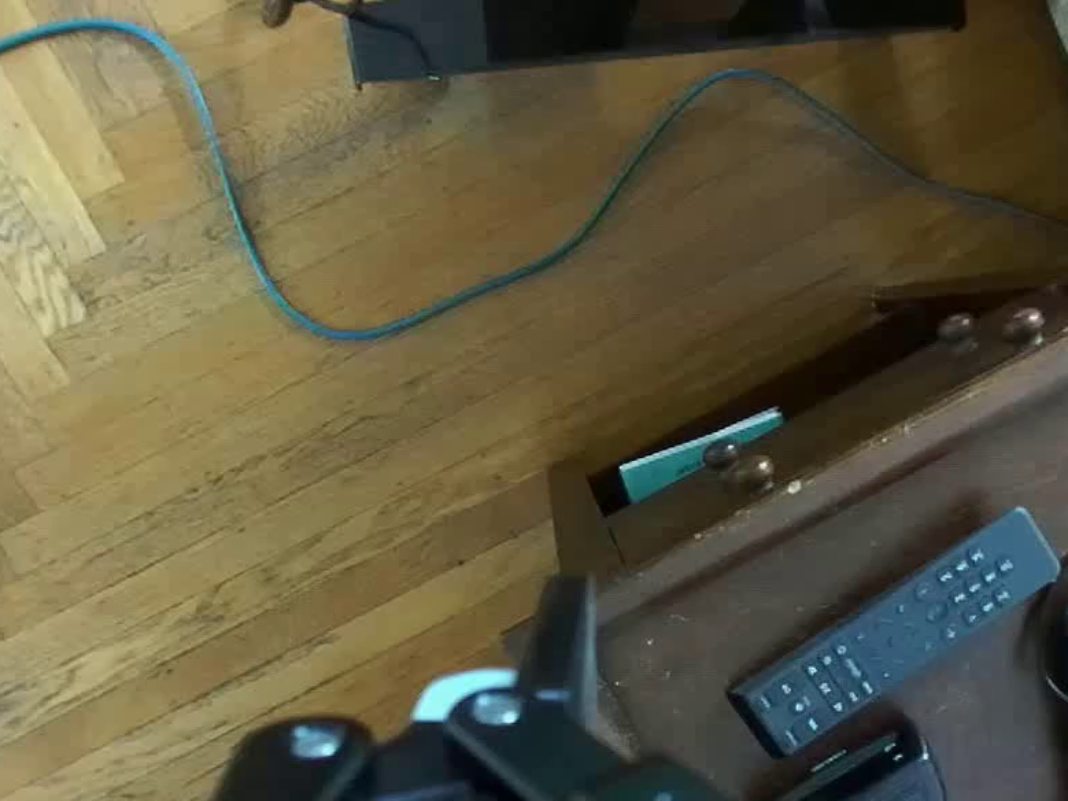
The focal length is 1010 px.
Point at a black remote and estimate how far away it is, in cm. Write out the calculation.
Position in the image: (915, 626)
Endpoints: (751, 727), (1045, 542)
Apparent size = sqrt((1045 - 751)^2 + (727 - 542)^2) = 347 px
Physical size: about 17.9 cm
Depth = focal length * physical size / apparent size = 1010 * 17.9 / 347 = 52.1 cm
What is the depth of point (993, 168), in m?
1.18
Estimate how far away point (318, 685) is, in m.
1.19
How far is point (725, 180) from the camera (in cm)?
114.4
